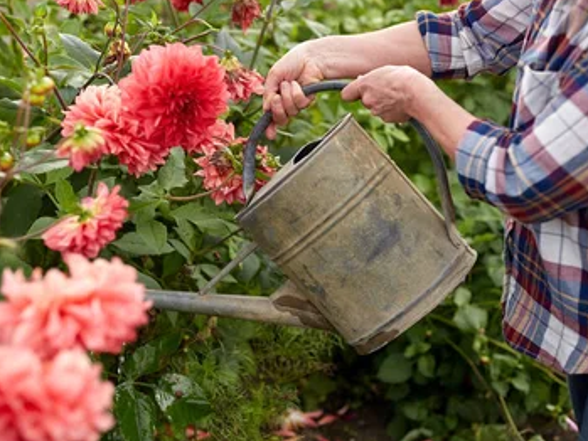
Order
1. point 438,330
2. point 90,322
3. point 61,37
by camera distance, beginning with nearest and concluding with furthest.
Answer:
point 90,322 → point 61,37 → point 438,330

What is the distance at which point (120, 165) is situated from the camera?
5.64ft

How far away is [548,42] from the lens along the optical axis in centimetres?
129

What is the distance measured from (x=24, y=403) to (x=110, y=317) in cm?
12

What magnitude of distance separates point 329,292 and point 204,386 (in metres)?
0.59

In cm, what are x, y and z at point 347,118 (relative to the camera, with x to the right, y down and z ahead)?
(7, -14, 134)

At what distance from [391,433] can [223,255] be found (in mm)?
955

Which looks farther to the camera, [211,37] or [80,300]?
[211,37]

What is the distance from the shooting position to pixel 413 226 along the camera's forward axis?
1.41 m

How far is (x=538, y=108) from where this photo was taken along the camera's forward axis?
1.31 meters

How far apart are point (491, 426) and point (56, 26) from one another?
1.49m

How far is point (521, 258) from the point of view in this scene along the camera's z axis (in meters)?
1.51

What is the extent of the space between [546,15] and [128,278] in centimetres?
77

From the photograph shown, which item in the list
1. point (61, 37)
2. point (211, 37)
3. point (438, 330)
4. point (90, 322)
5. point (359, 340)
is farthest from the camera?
point (438, 330)

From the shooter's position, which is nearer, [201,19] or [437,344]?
[201,19]

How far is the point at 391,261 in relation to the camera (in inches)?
55.1

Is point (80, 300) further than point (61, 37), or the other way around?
point (61, 37)

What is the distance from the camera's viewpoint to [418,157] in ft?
8.81

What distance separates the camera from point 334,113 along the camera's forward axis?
2.31m

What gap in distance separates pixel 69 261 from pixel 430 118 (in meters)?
0.60

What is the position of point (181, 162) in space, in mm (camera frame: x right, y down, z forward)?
(-192, -99, 1664)

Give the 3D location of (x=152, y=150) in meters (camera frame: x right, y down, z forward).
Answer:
(-0.20, -0.10, 1.37)

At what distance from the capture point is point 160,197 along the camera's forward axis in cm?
163
